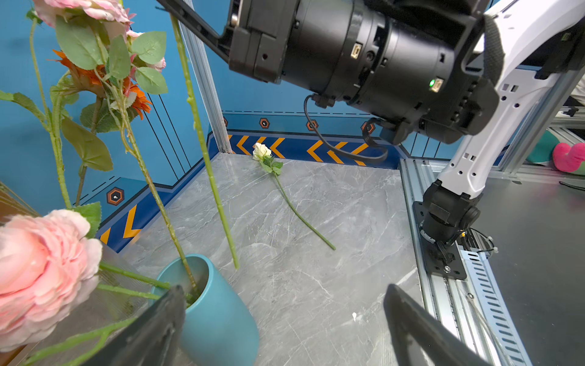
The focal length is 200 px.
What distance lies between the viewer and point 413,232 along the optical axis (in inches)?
19.85

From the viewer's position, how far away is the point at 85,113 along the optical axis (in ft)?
1.012

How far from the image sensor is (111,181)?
0.540m

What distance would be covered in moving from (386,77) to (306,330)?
1.318ft

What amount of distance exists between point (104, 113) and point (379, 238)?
1.914ft

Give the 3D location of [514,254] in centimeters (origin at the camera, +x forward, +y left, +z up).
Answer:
(44.2, -49.4, -15.3)

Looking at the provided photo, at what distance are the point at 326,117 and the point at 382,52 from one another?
2.081 feet

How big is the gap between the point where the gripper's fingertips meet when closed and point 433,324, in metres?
0.057

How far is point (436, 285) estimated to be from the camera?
1.350 ft

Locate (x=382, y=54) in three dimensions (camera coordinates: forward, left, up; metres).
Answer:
(0.127, -0.060, 0.072)

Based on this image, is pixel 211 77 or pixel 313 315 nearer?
pixel 313 315

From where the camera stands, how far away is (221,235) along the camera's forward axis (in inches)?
21.86

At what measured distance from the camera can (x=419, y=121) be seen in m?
0.176

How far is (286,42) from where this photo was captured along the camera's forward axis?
0.363 feet

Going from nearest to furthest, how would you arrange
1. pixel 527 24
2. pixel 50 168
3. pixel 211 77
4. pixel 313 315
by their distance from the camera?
pixel 527 24 < pixel 313 315 < pixel 50 168 < pixel 211 77

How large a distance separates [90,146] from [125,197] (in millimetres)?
350

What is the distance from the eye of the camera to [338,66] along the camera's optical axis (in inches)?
5.15

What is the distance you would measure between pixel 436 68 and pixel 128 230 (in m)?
0.748

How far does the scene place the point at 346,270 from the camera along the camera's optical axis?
0.451 meters

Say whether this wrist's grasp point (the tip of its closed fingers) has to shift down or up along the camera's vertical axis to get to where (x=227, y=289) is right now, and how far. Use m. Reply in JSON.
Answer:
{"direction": "down", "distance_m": 0.083}

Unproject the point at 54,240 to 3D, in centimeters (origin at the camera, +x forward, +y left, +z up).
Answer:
(13.7, 15.5, -3.9)

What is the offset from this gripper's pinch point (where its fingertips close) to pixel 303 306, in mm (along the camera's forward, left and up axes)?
(310, -37, -184)

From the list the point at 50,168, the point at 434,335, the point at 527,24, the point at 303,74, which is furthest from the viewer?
the point at 50,168

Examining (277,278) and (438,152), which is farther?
(438,152)

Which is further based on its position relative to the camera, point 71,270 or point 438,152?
point 438,152

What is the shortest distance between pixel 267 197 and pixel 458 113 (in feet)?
1.757

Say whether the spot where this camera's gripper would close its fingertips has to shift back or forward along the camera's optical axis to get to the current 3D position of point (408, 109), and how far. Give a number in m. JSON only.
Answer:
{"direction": "forward", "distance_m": 0.049}
